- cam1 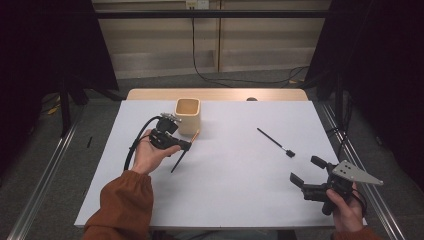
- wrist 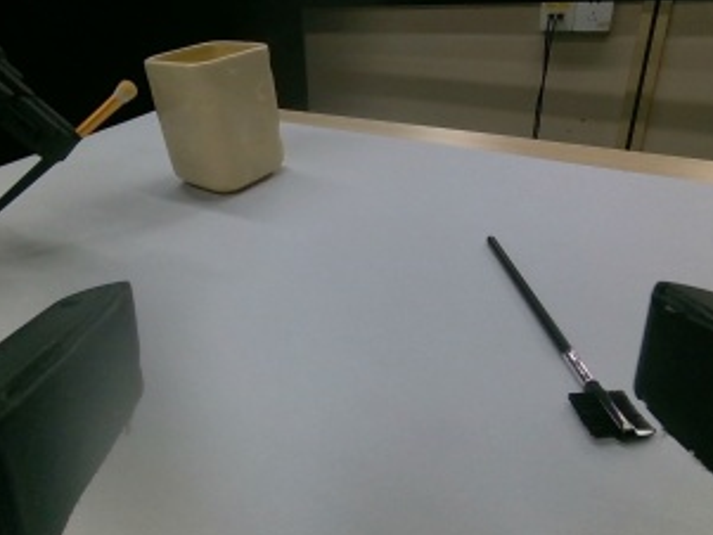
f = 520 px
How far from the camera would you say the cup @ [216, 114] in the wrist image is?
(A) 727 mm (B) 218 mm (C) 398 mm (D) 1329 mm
(C) 398 mm
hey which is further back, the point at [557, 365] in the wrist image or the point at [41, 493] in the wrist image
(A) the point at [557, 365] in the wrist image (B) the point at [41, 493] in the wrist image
(A) the point at [557, 365] in the wrist image
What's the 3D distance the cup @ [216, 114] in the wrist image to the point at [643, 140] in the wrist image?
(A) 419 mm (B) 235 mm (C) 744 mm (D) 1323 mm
(D) 1323 mm
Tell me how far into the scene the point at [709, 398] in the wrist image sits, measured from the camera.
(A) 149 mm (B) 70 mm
(B) 70 mm
